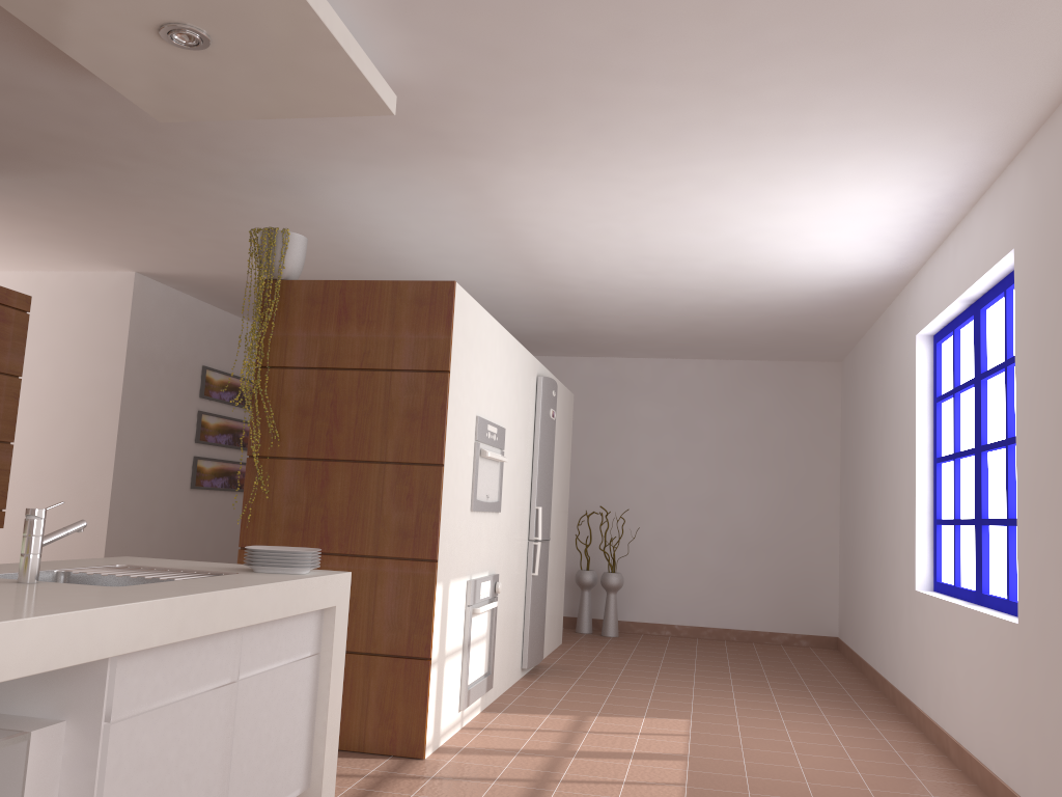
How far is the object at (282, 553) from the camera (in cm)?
286.3
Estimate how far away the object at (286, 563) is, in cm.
286.0
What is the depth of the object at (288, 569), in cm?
285.8
